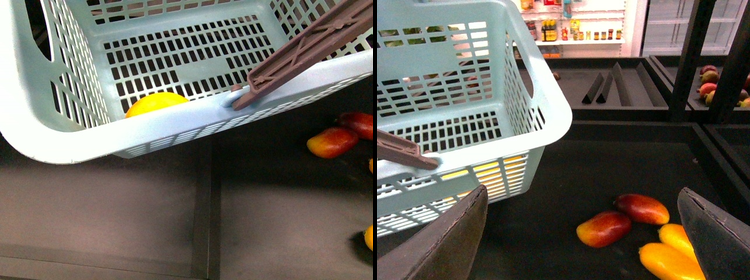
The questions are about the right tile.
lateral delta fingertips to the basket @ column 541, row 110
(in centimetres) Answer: Roughly 3.3 cm left.
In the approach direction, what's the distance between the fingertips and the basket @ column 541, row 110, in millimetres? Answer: Around 163 mm forward.
